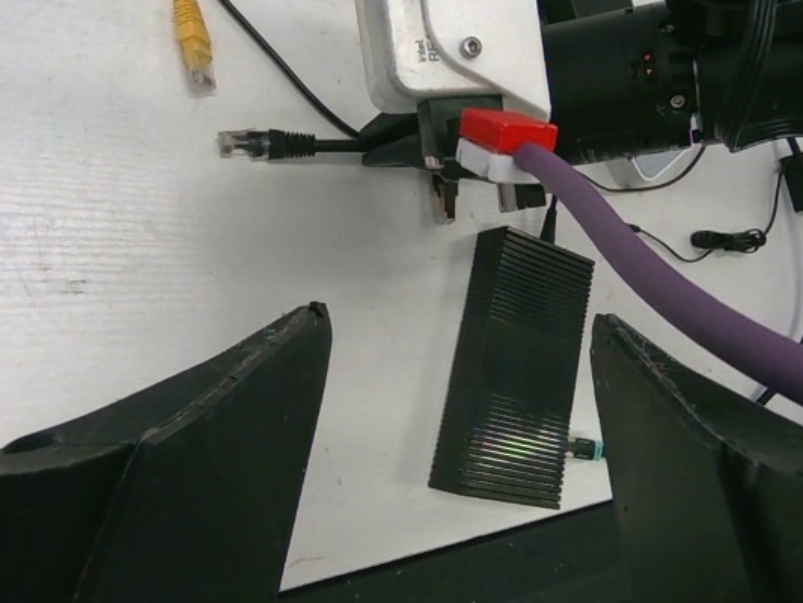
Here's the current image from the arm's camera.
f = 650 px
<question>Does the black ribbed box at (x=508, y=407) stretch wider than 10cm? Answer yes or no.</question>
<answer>no</answer>
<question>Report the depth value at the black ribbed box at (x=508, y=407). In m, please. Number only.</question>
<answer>0.334</answer>
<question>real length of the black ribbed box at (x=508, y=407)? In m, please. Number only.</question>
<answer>0.136</answer>
